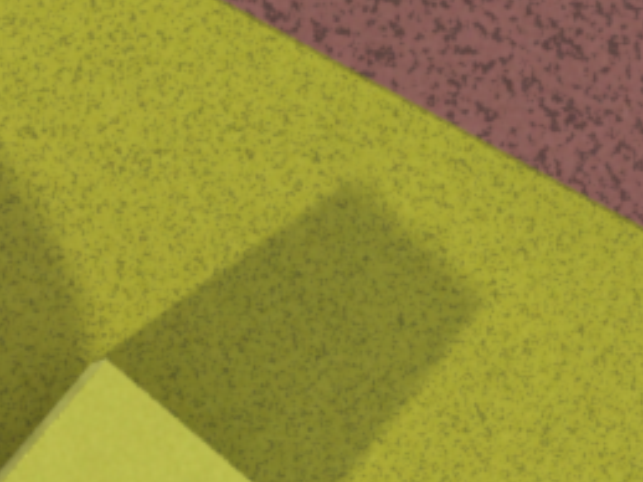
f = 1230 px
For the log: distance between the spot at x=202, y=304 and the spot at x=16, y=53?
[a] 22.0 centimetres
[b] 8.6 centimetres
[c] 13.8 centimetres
[b] 8.6 centimetres
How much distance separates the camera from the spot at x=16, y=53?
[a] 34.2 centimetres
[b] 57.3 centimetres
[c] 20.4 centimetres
[a] 34.2 centimetres
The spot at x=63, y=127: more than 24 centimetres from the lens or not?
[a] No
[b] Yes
[b] Yes
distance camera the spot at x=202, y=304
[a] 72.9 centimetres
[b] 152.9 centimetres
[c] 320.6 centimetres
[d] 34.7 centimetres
[d] 34.7 centimetres
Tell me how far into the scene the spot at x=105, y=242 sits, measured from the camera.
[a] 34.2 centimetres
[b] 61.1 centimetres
[a] 34.2 centimetres
